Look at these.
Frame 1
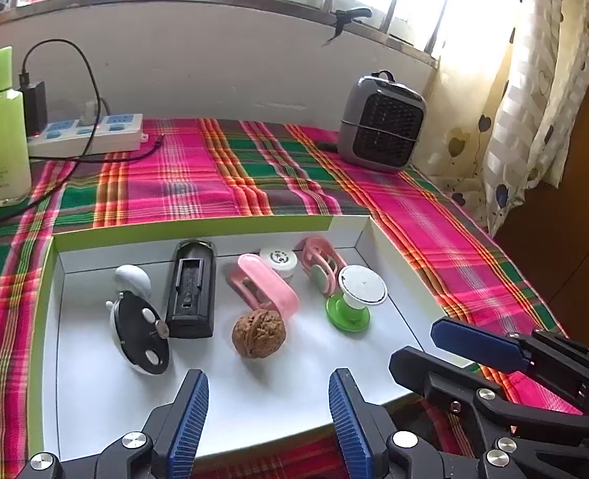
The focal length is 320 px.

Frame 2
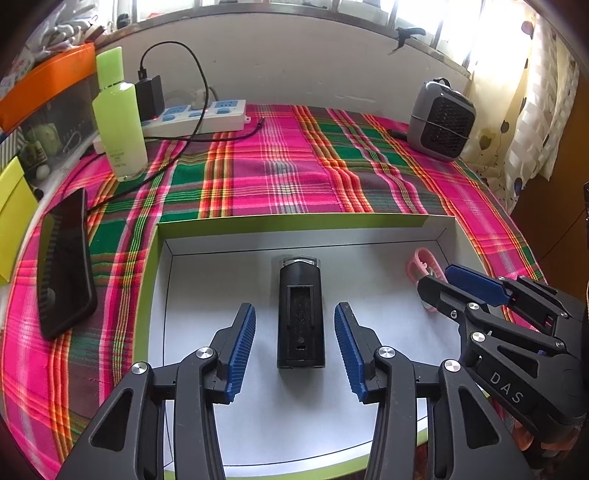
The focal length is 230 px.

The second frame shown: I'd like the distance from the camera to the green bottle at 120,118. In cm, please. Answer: The depth is 14.6 centimetres.
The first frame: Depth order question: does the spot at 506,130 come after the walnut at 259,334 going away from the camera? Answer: Yes.
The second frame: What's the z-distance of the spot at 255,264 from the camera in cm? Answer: Its depth is about 15.7 centimetres.
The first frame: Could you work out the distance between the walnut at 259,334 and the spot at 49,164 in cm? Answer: Estimated: 32.4 centimetres.
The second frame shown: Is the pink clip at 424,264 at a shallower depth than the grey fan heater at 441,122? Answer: Yes.
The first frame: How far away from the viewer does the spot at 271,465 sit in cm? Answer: Its depth is about 12.9 centimetres.
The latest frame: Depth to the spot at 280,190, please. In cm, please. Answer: About 20.9 centimetres from the camera.
